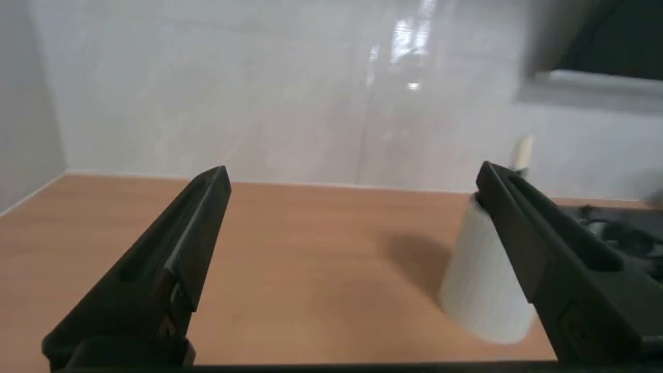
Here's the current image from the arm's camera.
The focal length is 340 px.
Are the camera and the spot at 260,206 less than 50 centimetres apart? Write 1 for yes and 0 for no. -> 0
Distance of the spot at 264,342 from the lens in cm? No need to be exact. Spell it out. -> Forty-five centimetres
The holder at 486,280 or the spot at 92,77, which one's closer? -> The holder at 486,280
Compute the norm of the vector from the spot at 266,64 to the holder at 486,280. Measure in cm. No need to be exact. Spell it out. -> Sixty-five centimetres
camera-to-spot at 266,64 minus camera-to-spot at 361,288 in cm? No need to be exact. Spell it out. -> Twenty-four centimetres
